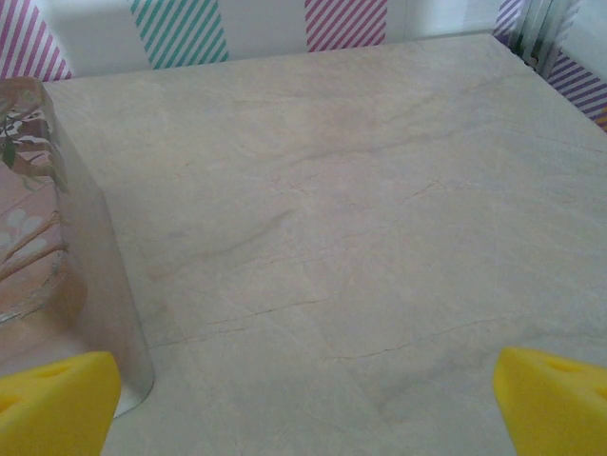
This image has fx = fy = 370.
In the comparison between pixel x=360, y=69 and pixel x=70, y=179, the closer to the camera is pixel x=70, y=179.
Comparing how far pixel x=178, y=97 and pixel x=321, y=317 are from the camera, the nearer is pixel x=321, y=317.
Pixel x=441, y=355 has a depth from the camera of 173 millimeters.
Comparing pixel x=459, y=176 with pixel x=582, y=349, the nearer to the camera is pixel x=582, y=349.
